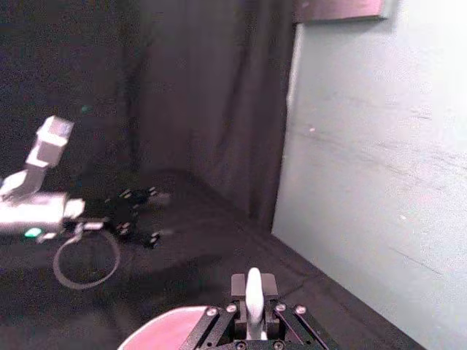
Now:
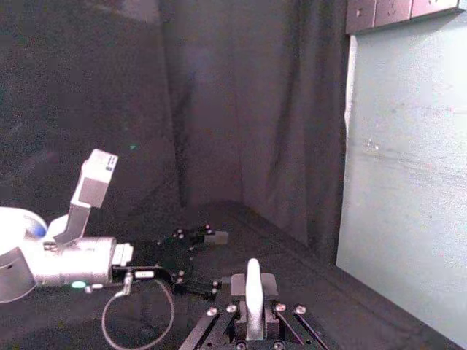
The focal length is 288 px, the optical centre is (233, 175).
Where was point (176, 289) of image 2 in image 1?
[120, 239]
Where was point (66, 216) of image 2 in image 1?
[23, 173]
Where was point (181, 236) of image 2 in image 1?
[128, 196]
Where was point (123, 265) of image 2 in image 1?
[74, 217]
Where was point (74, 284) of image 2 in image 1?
[28, 232]
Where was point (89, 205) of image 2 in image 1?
[44, 165]
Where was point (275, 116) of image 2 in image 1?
[226, 91]
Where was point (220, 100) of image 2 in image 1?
[175, 71]
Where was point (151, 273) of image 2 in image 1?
[99, 226]
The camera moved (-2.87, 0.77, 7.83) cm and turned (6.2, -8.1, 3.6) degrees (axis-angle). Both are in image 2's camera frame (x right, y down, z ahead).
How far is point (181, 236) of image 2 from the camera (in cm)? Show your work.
In image 1: (128, 196)
Lens distortion: small
Corrected for the turn = (128, 196) rotated by (-6.2, 8.1, -3.6) degrees = (173, 231)
Parallax in x = 173 - 181 = -8 px, too small to triangulate
Depth ≈ 40.2 cm
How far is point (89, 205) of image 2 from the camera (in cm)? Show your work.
In image 1: (44, 165)
Lens distortion: small
Corrected for the turn = (44, 165) rotated by (-6.2, 8.1, -3.6) degrees = (98, 206)
Parallax in x = 98 - 89 = 9 px, too small to triangulate
Depth ≈ 28.0 cm
